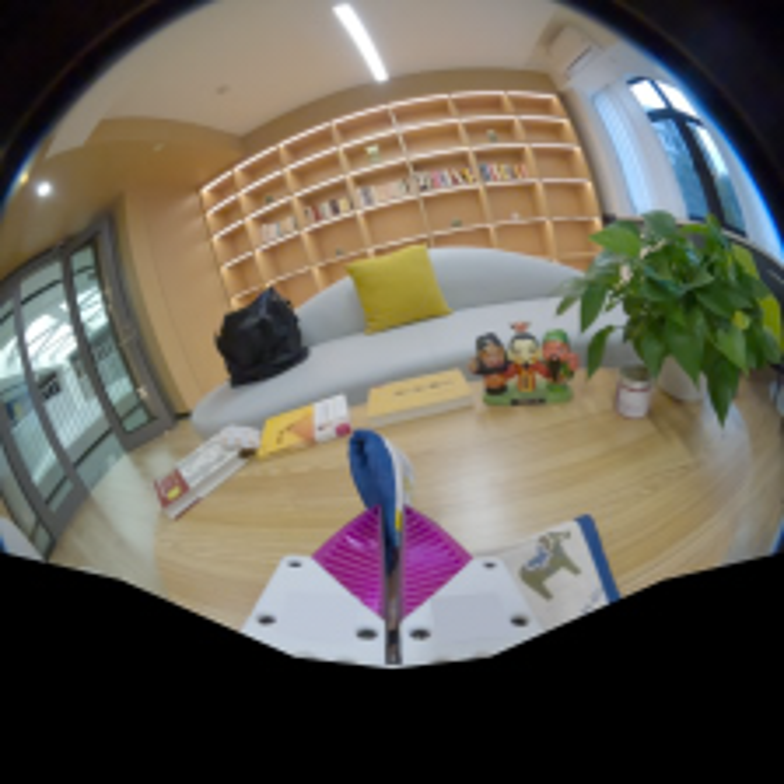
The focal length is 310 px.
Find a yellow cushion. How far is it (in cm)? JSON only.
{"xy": [400, 288], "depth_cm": 137.0}
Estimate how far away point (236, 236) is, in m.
2.64
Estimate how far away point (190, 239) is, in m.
2.19
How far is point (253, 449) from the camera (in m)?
0.60
